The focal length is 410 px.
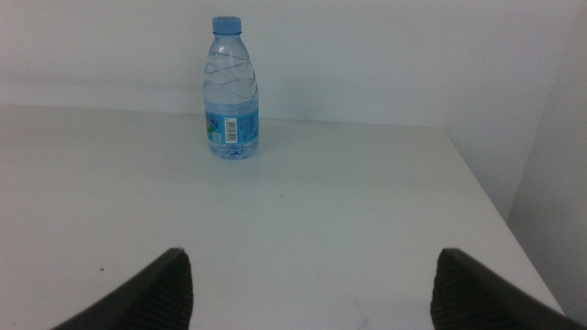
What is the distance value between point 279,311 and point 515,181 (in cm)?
54.7

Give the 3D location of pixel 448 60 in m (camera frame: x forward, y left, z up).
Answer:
(0.603, -0.224, 0.151)

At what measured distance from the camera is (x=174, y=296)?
0.102m

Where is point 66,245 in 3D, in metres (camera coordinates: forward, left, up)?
(0.371, 0.201, -0.071)

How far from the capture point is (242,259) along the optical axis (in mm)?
362

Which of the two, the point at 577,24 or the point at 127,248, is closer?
the point at 127,248

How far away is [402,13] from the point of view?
574 millimetres

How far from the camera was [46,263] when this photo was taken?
349 millimetres

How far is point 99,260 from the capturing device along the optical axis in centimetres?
35.4

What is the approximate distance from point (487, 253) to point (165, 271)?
349 mm

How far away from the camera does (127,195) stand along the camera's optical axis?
446mm

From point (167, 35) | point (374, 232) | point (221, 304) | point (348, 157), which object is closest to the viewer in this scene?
point (221, 304)

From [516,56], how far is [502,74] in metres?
0.030

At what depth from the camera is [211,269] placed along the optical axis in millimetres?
349

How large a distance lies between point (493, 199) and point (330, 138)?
1.063 feet

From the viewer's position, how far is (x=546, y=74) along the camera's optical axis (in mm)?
606

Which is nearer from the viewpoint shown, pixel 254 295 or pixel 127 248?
pixel 254 295

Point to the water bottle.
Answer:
[231, 92]
